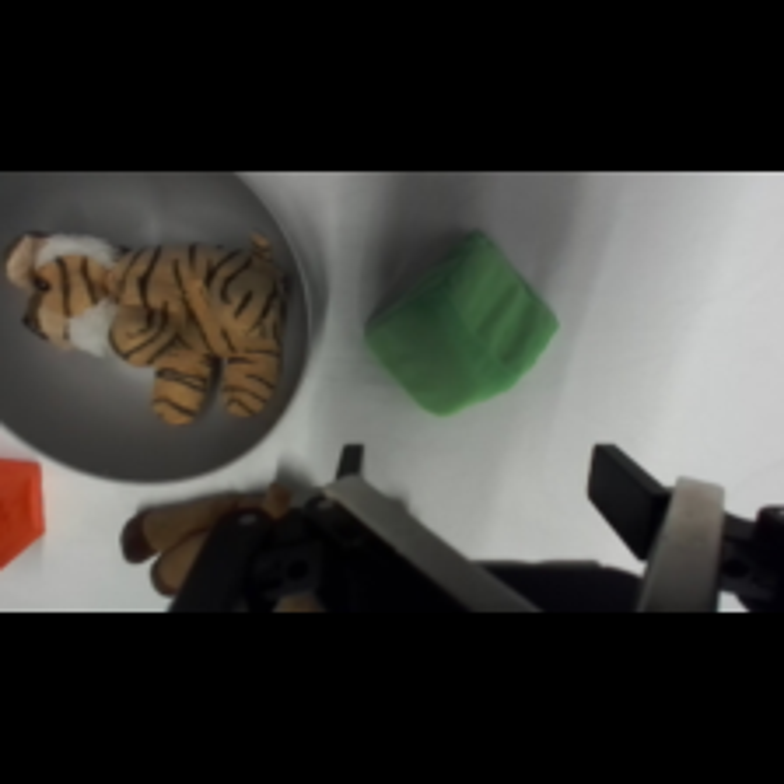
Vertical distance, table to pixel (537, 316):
2.3 centimeters
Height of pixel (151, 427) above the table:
2.7 centimeters
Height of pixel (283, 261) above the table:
2.0 centimeters
